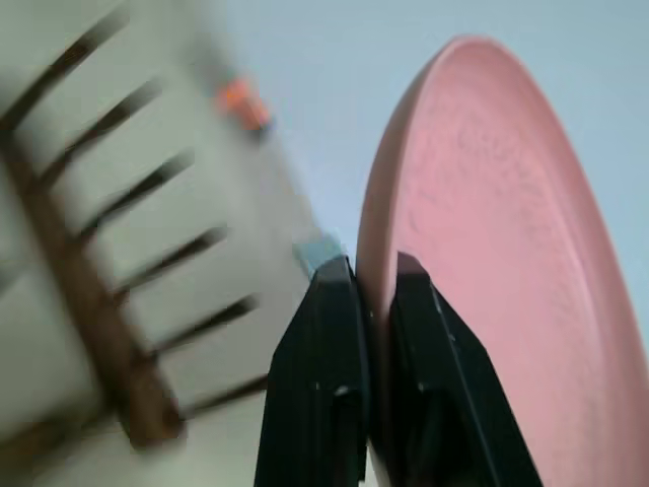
**Say the depth of the spot at <534, 214>. (Unit: inches)**
8

**What's the depth to the spot at <577, 424> in inches?**
7

**In terms of depth, which comes first from the camera: the spot at <579, 366> or the spot at <387, 337>?**
spot at <387, 337>

**Depth ordering question: the spot at <535, 216> in front of the spot at <304, 306> relative to the camera? (Y/N)**
N

**What distance separates the spot at <456, 114> from the camera in inches?**
6

